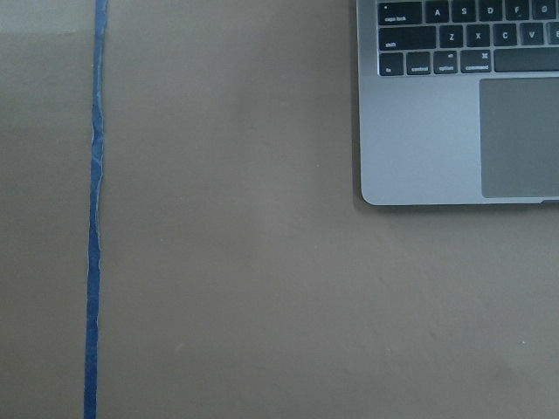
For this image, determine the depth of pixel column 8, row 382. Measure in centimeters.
31cm

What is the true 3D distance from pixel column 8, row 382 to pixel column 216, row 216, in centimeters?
21cm

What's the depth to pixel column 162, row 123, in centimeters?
31cm

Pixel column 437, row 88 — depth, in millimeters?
294mm

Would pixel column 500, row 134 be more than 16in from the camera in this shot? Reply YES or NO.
NO

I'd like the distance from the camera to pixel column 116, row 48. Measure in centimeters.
31cm

